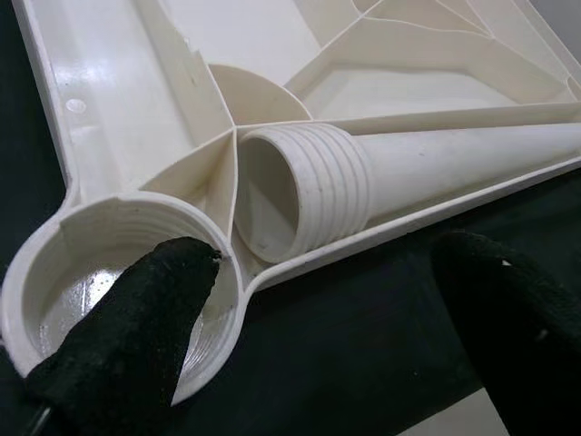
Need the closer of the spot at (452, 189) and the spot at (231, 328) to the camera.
The spot at (231, 328).
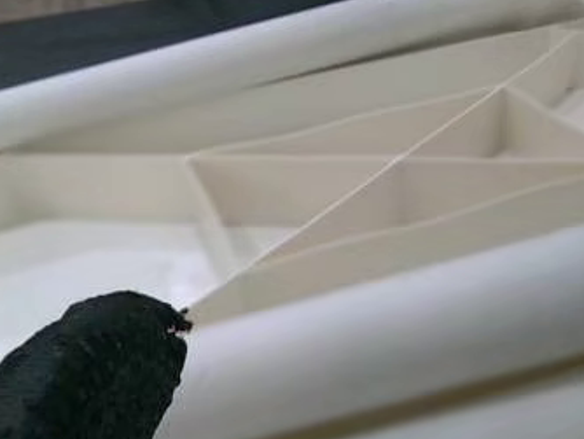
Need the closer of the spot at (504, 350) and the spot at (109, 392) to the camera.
The spot at (109, 392).
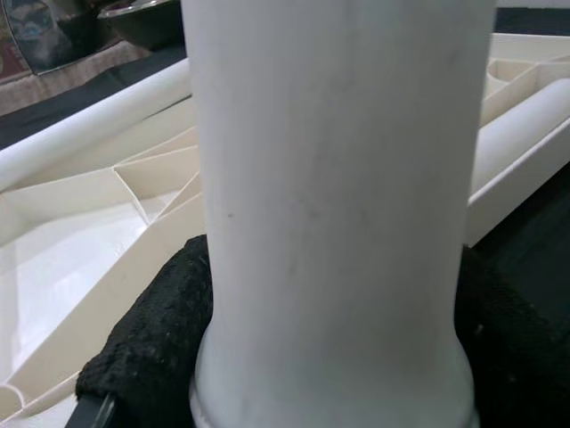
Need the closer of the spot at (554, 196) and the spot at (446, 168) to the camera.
The spot at (446, 168).
